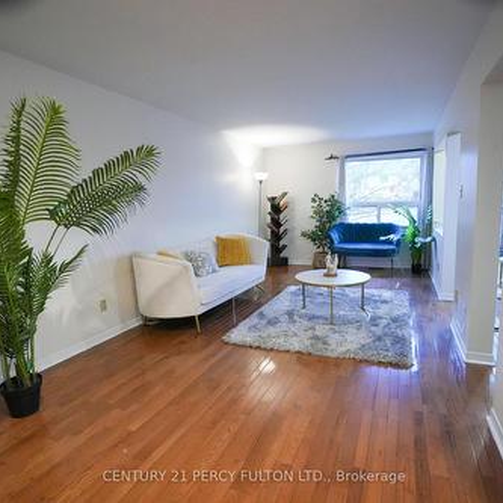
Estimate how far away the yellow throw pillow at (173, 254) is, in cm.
349.5
